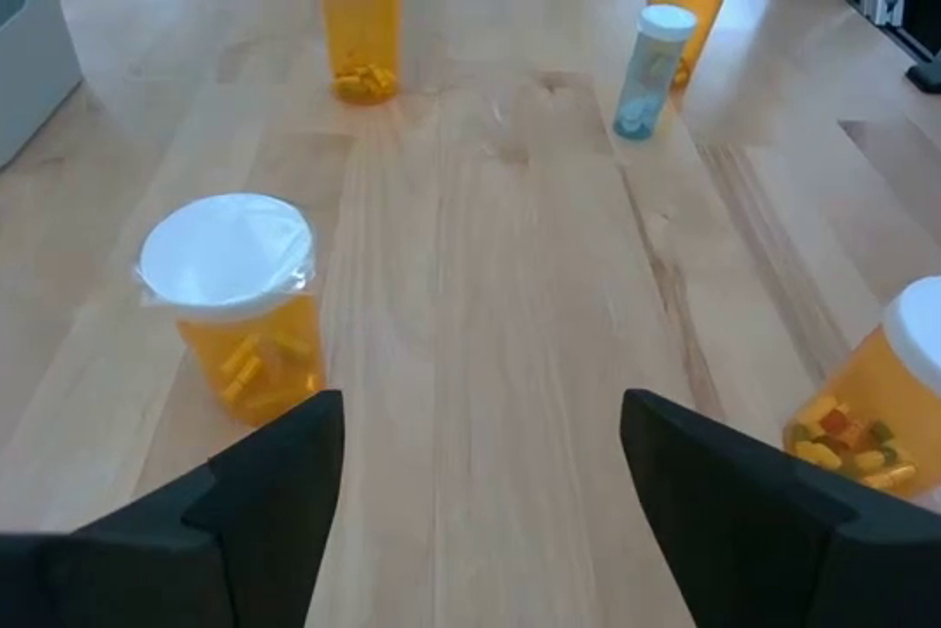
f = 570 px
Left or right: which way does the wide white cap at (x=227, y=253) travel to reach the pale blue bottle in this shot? right
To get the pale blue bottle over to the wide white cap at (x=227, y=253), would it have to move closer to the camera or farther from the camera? closer
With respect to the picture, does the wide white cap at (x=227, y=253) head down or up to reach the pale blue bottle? up
